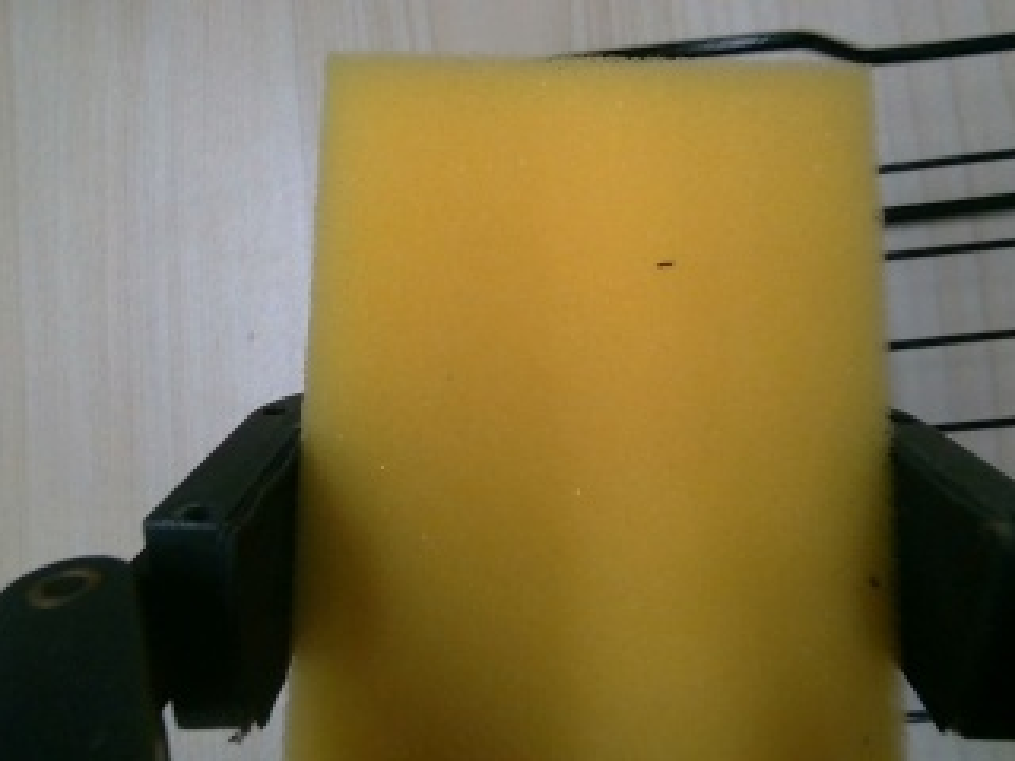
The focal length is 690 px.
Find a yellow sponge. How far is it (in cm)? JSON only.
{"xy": [594, 562], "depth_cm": 7.3}
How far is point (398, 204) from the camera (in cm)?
7.6
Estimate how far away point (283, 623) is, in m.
0.07
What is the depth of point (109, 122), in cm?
19.3
